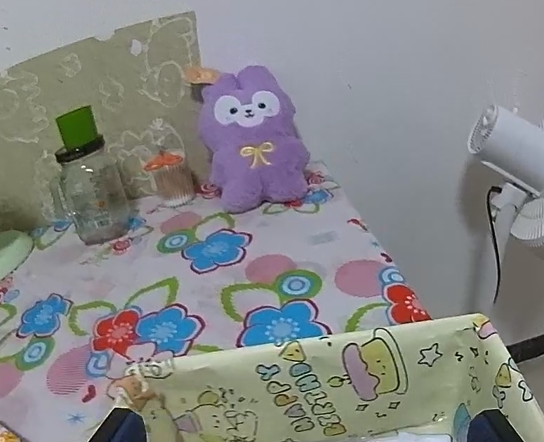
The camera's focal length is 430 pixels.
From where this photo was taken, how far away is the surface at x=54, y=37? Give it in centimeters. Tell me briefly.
Measured from the camera, the surface at x=54, y=37 is 57.2 cm away.

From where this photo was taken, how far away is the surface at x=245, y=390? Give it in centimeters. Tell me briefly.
Measured from the camera, the surface at x=245, y=390 is 21.0 cm away.

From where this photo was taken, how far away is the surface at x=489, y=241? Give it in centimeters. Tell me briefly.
Measured from the camera, the surface at x=489, y=241 is 85.6 cm away.

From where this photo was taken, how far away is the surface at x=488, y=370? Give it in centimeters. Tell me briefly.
Measured from the camera, the surface at x=488, y=370 is 18.4 cm away.

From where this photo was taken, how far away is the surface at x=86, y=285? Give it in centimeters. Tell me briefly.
Measured from the camera, the surface at x=86, y=285 is 48.5 cm away.

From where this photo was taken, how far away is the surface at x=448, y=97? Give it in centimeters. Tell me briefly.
Measured from the camera, the surface at x=448, y=97 is 70.5 cm away.

